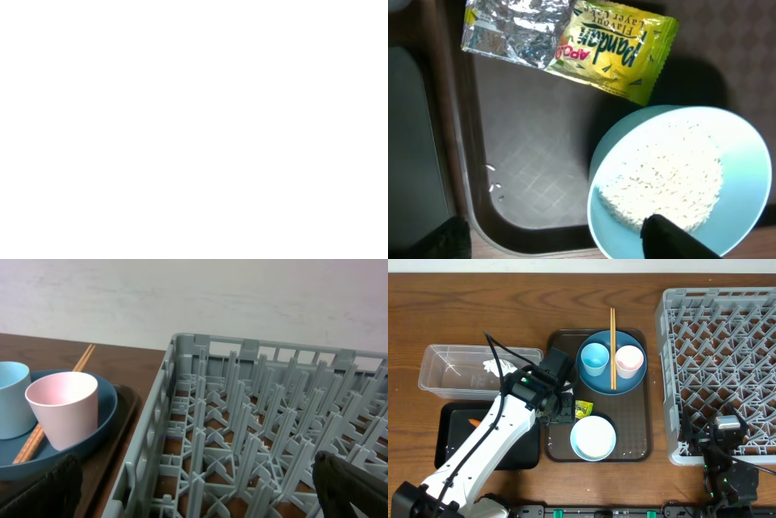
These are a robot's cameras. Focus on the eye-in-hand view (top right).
The lateral shift required before the jaws line up with the white bowl at (744, 188) is 13 cm right.
For the fingers to point right at the foil wrapper at (561, 27), the wrist-cam view says move up.
The white bowl at (744, 188) lies at roughly 20 cm from the camera.
